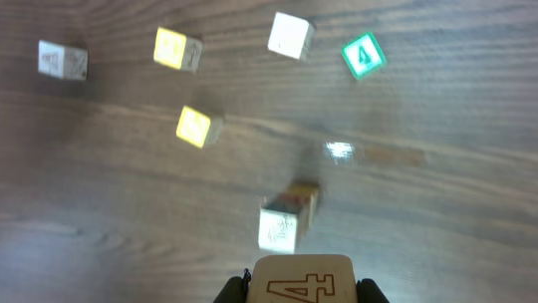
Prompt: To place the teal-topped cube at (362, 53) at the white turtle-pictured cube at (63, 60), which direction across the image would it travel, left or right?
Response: left

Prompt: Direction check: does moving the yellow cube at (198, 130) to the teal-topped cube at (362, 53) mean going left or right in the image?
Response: right

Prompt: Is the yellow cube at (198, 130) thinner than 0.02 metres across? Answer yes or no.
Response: no

